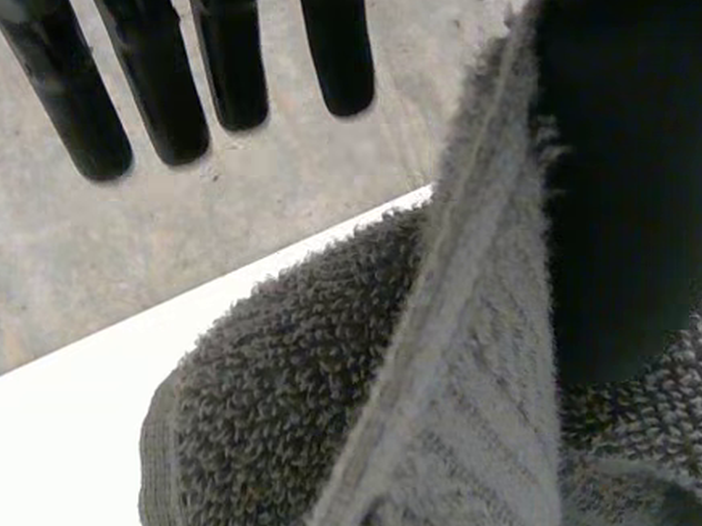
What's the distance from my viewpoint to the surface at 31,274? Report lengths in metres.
0.643 m.
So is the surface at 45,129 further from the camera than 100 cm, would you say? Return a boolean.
False
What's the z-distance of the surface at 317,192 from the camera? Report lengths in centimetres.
69.2 cm from the camera.
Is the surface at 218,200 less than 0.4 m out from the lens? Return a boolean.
False
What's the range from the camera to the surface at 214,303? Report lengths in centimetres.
About 62.1 cm.
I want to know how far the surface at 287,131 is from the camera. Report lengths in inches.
26.4 in or so.
